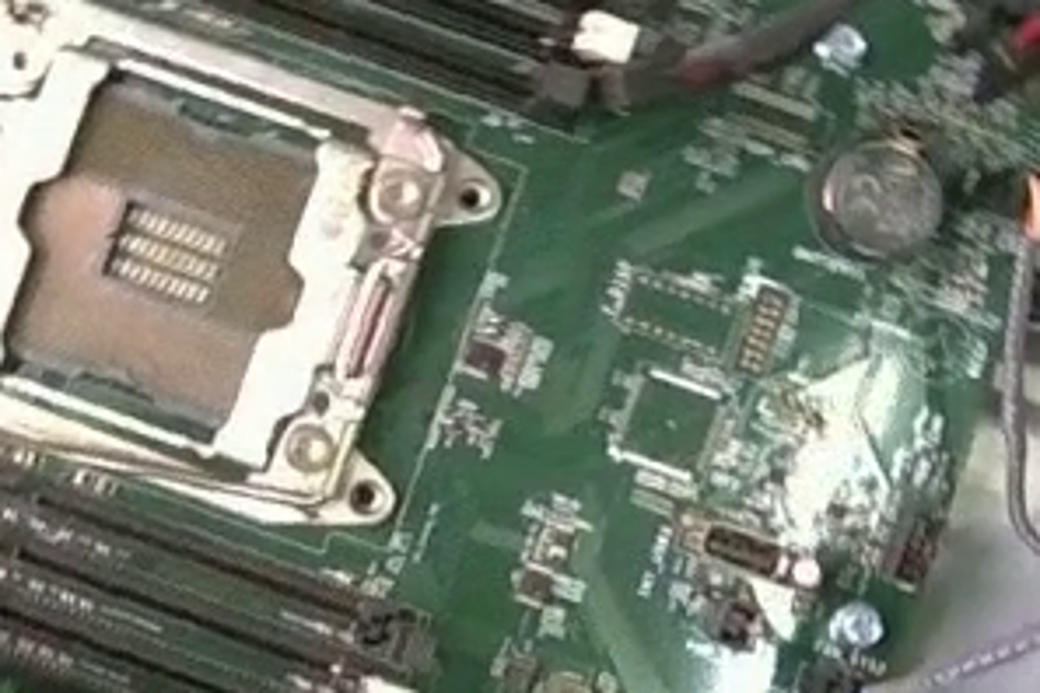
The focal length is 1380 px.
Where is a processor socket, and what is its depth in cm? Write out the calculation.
Position in the image: (176, 232)
Edge pixels: (96, 463), (239, 57)
Apparent size = sqrt((239 - 96)**2 + (463 - 57)**2) = 430 px
True size ~ 7.6 cm
Distance = focal length * true size / apparent size = 1380 * 7.6 / 430 = 24.4 cm
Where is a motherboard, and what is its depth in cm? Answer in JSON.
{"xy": [5, 267], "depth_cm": 23.9}
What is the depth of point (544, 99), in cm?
23.6
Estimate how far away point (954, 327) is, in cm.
24.1
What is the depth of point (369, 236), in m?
0.238
